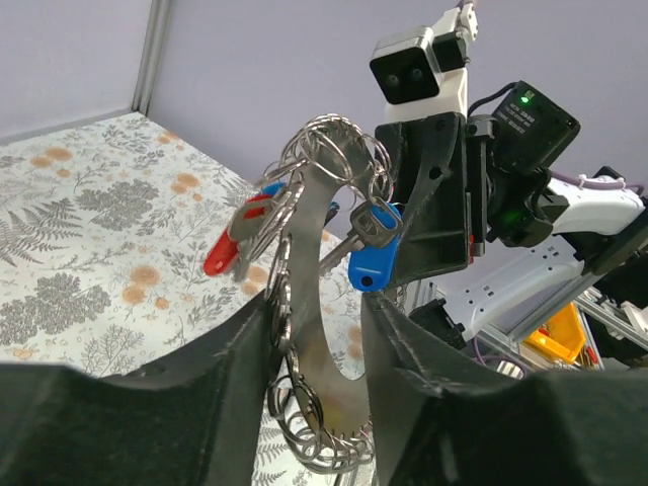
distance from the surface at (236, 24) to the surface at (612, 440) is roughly 91.4 cm
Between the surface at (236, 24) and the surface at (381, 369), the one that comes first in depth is the surface at (381, 369).
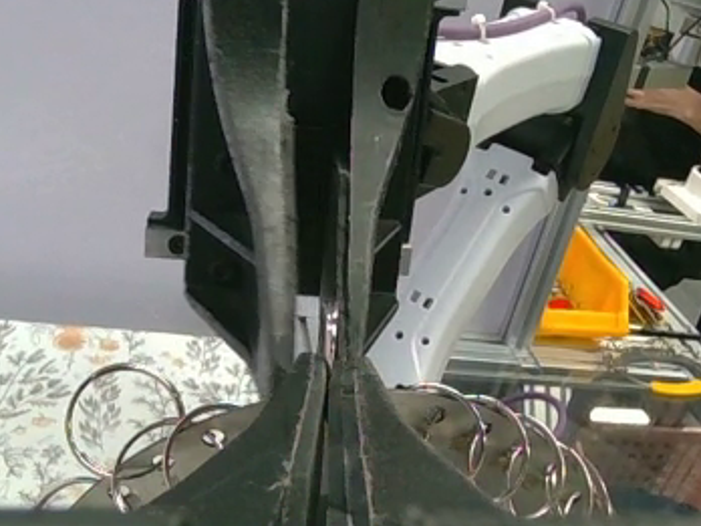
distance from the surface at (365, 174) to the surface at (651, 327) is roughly 94.9 cm
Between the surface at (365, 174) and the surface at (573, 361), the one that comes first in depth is the surface at (365, 174).
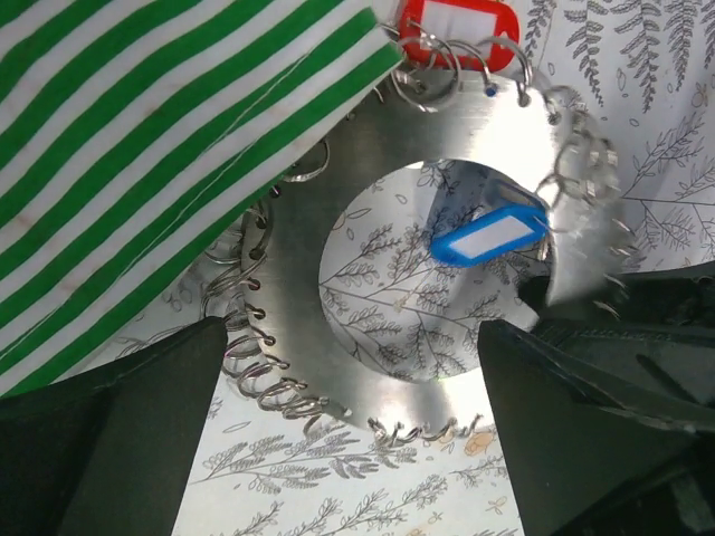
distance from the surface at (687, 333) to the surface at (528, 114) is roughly 9.1 cm
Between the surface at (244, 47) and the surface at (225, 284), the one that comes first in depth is the surface at (244, 47).
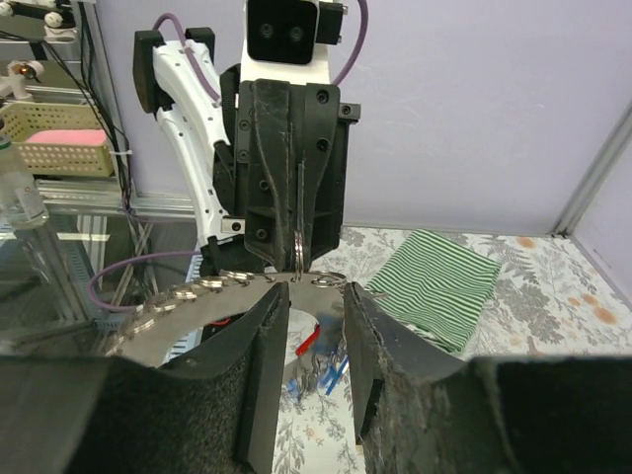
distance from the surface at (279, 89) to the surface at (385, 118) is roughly 58.0 cm
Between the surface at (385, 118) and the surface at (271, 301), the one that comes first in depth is the surface at (271, 301).
